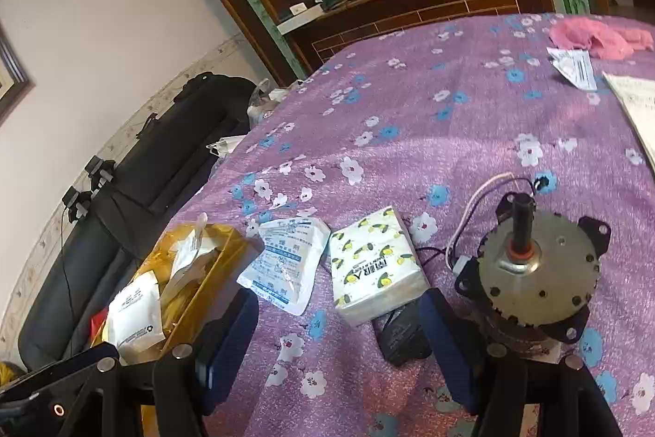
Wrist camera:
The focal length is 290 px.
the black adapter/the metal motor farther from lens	the black adapter
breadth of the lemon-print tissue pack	5 centimetres
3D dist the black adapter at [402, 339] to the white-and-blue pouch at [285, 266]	11 centimetres
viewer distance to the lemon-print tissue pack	16 centimetres
